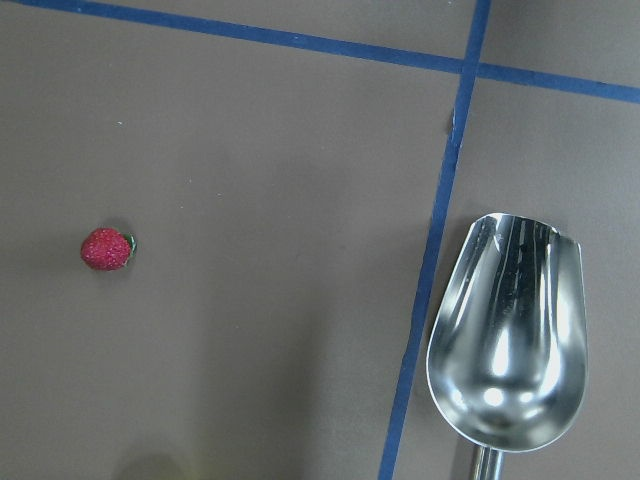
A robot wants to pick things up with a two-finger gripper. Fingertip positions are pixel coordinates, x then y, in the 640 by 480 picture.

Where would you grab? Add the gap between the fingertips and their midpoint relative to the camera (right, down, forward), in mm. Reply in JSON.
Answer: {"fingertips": [[111, 214], [119, 283]], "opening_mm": 51, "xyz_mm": [-149, 8, 335]}

